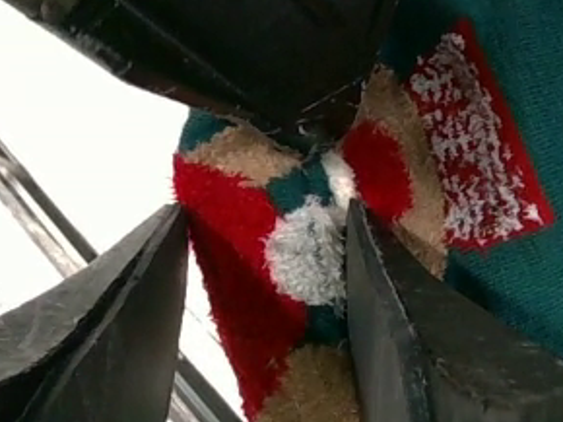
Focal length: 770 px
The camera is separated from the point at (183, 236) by 14.5 centimetres.
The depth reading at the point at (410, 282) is 10.5 centimetres.
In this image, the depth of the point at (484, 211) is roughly 13.9 centimetres.
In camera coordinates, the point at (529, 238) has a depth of 13.6 centimetres.
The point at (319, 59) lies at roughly 12.4 centimetres from the camera.
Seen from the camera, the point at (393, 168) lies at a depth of 14.7 centimetres.
